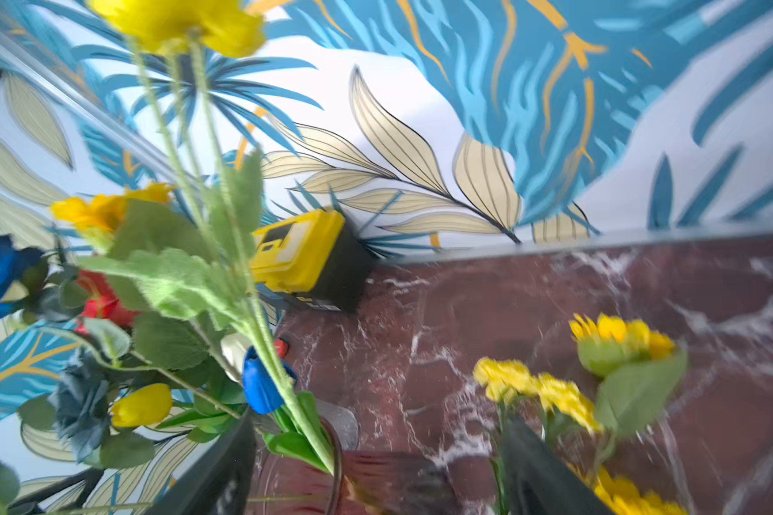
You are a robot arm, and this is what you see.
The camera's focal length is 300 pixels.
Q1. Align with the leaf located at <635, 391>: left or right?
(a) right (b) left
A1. a

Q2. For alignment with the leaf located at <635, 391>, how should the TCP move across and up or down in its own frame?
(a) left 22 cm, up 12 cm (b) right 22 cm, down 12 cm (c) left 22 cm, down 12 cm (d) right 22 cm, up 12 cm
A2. b

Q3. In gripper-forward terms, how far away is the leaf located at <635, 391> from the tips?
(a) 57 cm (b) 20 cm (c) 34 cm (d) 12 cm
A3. d

